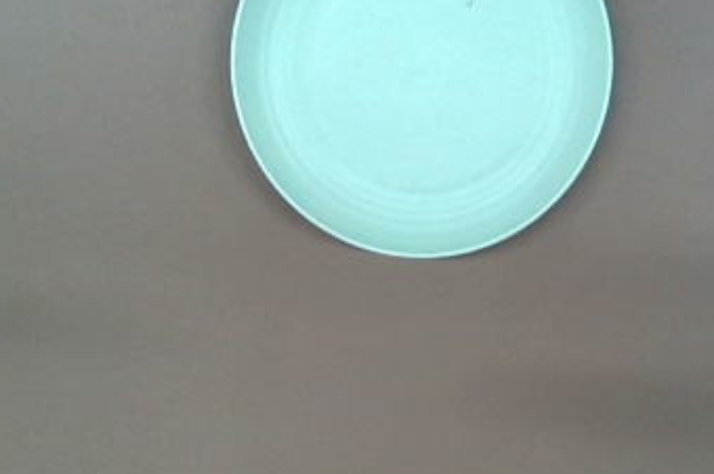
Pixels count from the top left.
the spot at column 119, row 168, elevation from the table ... 0.0 centimeters
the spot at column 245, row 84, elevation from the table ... 1.9 centimeters
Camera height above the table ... 52.3 centimeters
